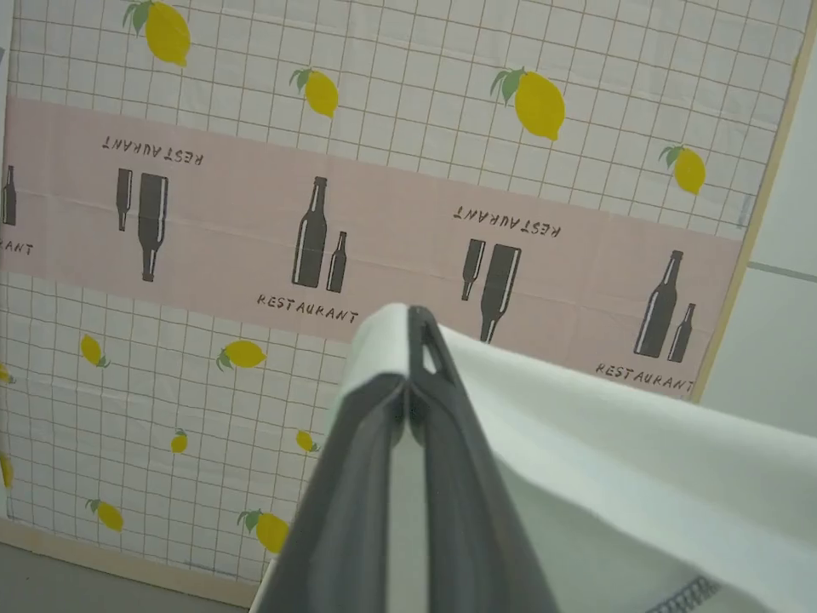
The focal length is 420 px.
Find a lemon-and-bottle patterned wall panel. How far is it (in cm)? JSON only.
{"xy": [358, 214], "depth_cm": 68.9}
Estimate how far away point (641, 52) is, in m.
0.63
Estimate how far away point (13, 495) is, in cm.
82.8
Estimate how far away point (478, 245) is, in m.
0.69
